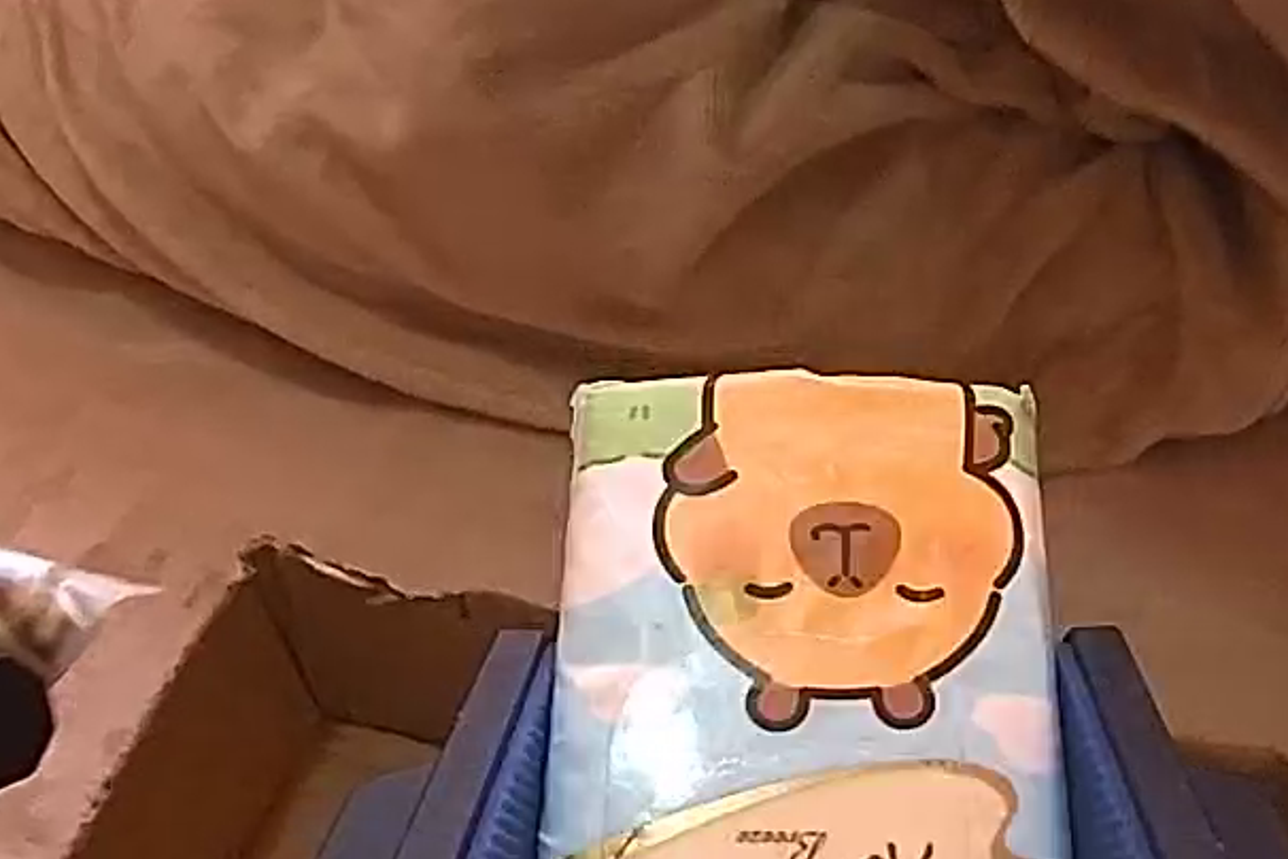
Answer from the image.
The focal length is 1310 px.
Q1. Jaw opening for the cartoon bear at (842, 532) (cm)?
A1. 3.3 cm

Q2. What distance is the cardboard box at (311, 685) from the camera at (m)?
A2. 0.321 m

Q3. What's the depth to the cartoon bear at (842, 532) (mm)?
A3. 118 mm

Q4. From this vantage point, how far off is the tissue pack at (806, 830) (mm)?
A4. 100 mm

